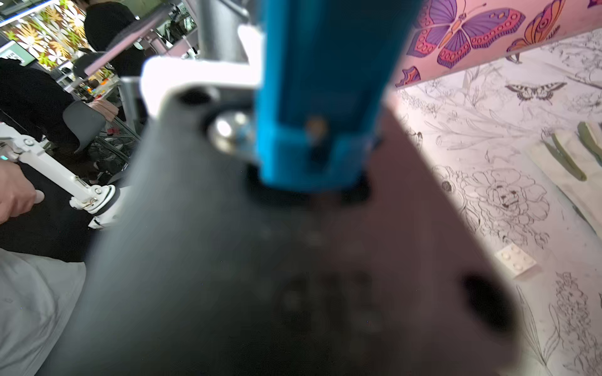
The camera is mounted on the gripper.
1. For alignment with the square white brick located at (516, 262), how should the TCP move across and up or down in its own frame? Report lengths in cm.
Right by 30.5 centimeters, down by 13.4 centimeters.
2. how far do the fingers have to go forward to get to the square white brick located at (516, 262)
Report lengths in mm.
157 millimeters.
